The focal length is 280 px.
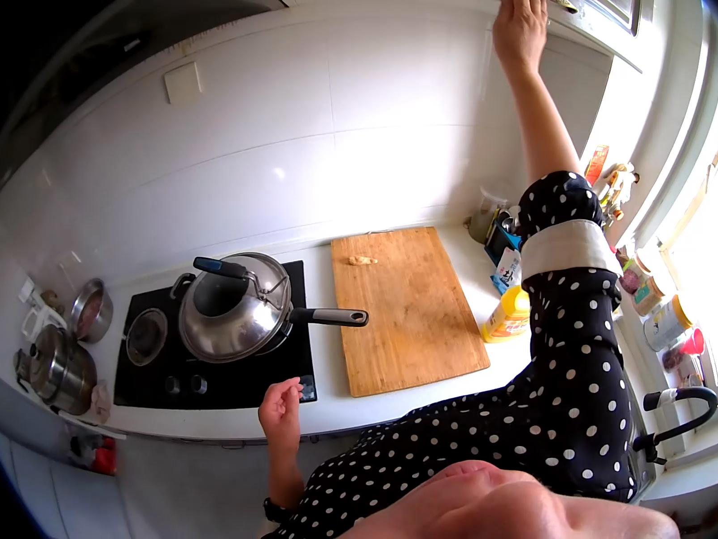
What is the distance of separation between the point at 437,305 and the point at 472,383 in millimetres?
232

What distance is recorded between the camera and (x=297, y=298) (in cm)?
81.0

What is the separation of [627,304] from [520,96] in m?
0.879

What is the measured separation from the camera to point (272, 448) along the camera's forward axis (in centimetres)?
31.4

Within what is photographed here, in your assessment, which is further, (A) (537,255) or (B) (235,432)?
(B) (235,432)

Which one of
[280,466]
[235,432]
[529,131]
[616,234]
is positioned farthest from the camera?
[616,234]

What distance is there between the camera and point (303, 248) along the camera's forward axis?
35.25 inches

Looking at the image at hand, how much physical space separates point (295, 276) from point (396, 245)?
1.102 feet

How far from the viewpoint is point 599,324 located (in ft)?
0.518

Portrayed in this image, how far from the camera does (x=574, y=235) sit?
0.645 feet

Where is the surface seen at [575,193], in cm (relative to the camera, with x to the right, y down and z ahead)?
(20.0, -7.3, 19.1)

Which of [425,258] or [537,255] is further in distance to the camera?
[425,258]

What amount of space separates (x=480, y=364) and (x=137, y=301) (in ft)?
3.848

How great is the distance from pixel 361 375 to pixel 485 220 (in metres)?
0.651

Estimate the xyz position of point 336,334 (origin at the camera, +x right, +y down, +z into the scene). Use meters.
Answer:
(-0.058, 0.168, 0.702)

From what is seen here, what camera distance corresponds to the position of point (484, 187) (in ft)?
2.543

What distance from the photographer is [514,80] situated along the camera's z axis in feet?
0.715

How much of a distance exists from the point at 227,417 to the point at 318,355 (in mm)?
300

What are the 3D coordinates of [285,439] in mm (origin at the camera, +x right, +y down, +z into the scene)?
(-105, 231, 315)

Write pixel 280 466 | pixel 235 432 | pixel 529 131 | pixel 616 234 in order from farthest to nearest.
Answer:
pixel 616 234 > pixel 235 432 > pixel 280 466 > pixel 529 131

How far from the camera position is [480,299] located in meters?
0.722

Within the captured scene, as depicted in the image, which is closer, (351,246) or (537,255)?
(537,255)

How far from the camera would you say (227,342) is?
1.875ft
